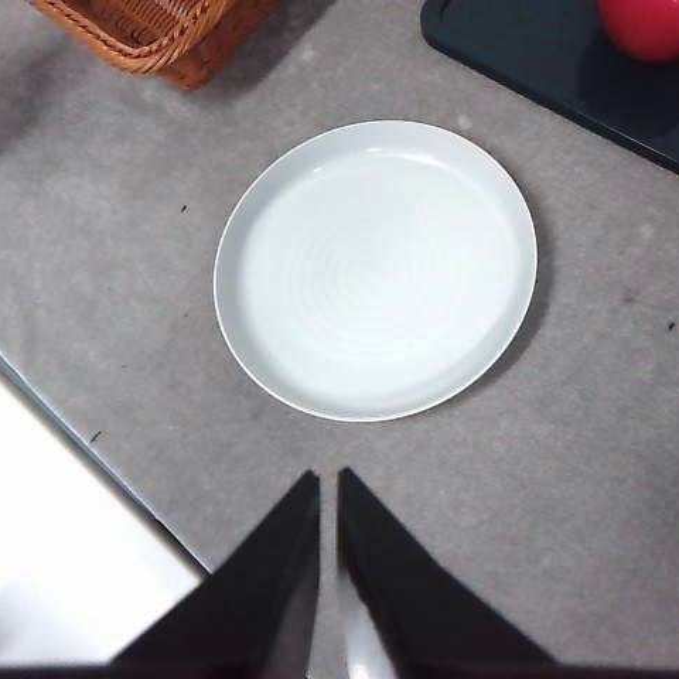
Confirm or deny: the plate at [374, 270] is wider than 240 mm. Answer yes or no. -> No.
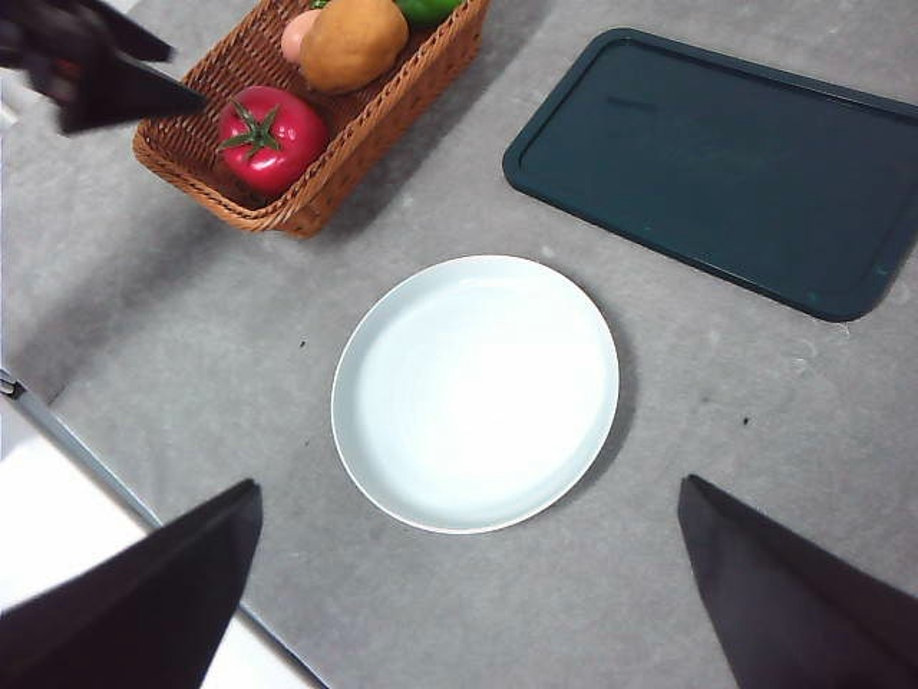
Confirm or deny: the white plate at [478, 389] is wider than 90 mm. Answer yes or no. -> Yes.
